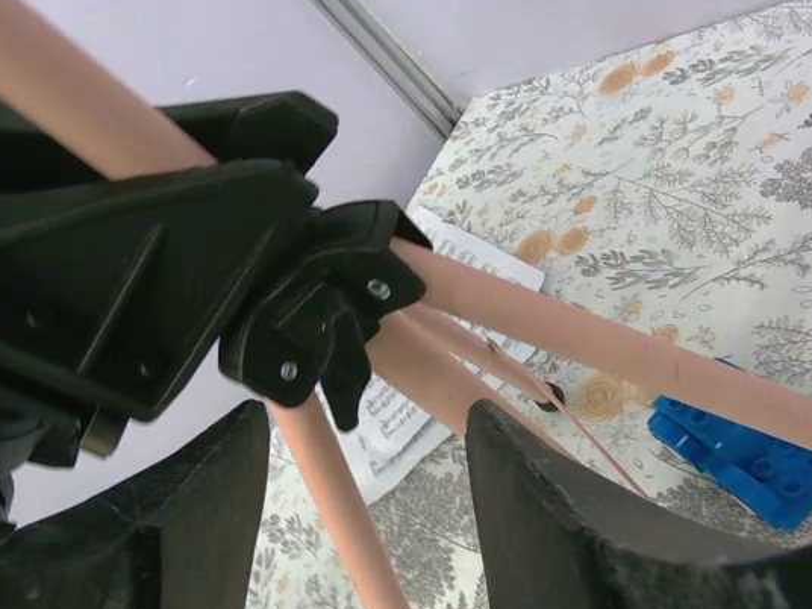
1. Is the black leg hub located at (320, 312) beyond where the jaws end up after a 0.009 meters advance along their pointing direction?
yes
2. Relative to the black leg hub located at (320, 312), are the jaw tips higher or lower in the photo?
lower
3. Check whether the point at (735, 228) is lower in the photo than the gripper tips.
no
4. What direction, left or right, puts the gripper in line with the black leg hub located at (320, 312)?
left
